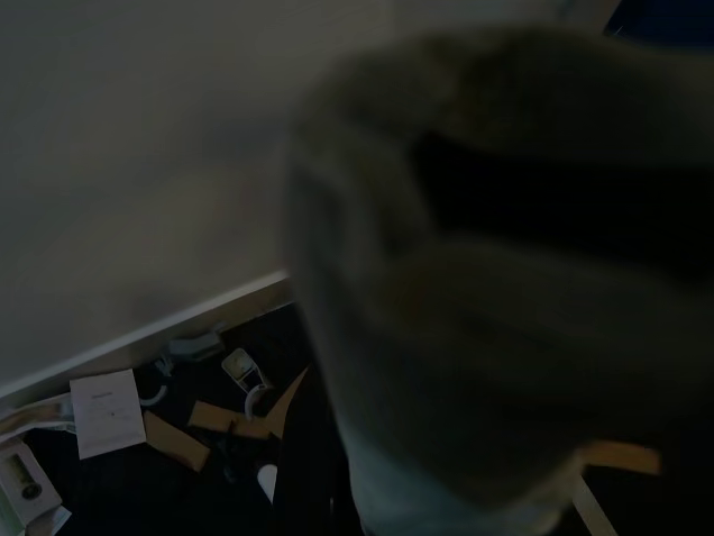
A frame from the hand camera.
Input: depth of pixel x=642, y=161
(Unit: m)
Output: 0.080
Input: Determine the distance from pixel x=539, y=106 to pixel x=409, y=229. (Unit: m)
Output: 0.036
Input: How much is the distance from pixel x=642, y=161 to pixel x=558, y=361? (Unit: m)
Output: 0.041
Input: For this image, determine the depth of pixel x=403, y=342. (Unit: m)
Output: 0.076
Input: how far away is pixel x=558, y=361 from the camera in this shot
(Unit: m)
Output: 0.069
